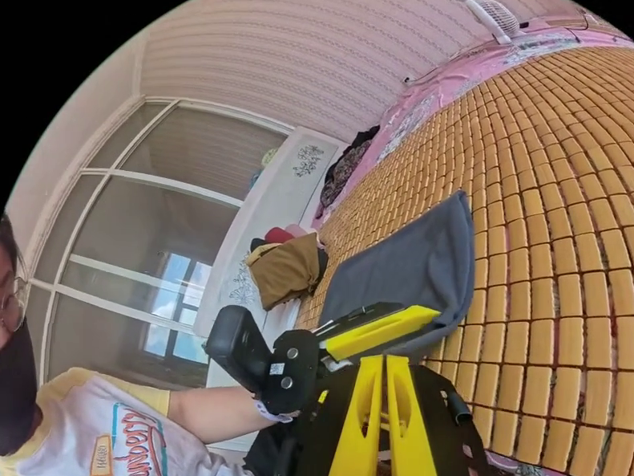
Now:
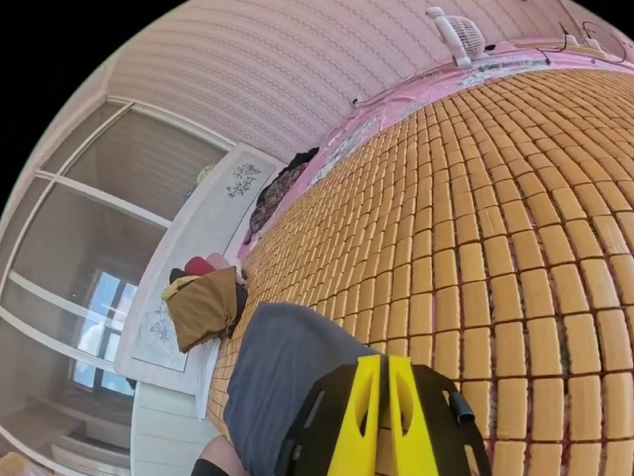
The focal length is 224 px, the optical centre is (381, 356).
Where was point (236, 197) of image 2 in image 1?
[304, 176]
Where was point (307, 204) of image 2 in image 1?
[381, 175]
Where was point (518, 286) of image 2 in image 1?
[567, 216]
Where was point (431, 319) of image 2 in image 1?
[504, 244]
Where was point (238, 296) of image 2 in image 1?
[320, 258]
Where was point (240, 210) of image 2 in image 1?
[309, 188]
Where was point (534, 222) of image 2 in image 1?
[576, 173]
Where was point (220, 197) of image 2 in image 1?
[287, 176]
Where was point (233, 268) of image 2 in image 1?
[313, 234]
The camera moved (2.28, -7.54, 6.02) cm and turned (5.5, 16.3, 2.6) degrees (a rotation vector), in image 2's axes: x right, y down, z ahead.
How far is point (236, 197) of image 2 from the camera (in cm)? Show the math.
Match in image 1: (304, 176)
Lens distortion: too large to triangulate
Estimated depth ≈ 117.9 cm
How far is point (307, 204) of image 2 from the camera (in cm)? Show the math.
Match in image 1: (381, 175)
Lens distortion: too large to triangulate
Estimated depth ≈ 59.1 cm
